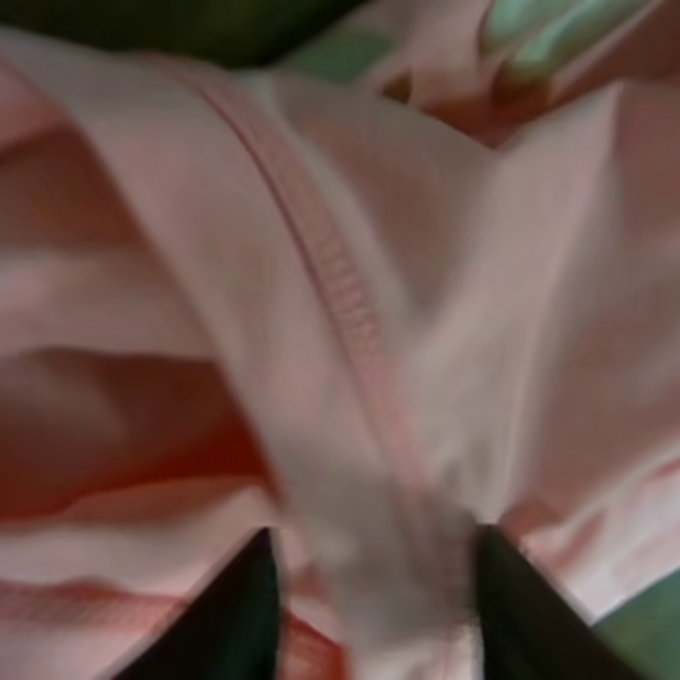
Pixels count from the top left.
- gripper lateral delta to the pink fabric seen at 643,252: right: 56 millimeters
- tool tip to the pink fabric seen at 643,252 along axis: 54 millimeters
